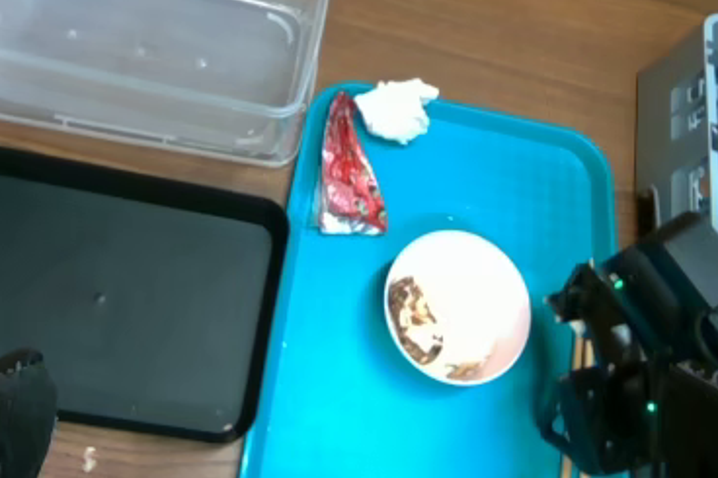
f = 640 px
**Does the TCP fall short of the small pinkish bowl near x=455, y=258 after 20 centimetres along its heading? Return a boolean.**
true

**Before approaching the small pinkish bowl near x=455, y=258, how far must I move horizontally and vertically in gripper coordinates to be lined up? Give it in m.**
0.081 to the right, then 0.236 down

